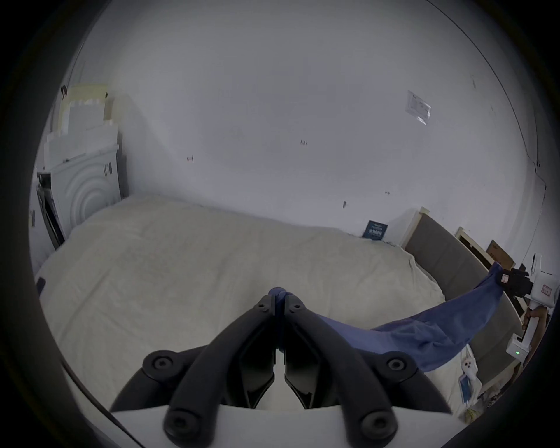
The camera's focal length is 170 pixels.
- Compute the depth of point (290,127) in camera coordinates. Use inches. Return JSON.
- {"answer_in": 30.5}
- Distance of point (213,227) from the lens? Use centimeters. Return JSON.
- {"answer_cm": 75.6}
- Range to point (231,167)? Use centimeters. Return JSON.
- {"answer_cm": 88.0}
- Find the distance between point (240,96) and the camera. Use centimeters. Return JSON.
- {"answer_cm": 69.0}
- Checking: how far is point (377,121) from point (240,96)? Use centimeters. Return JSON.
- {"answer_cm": 77.0}
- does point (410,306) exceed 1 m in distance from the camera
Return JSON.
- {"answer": false}
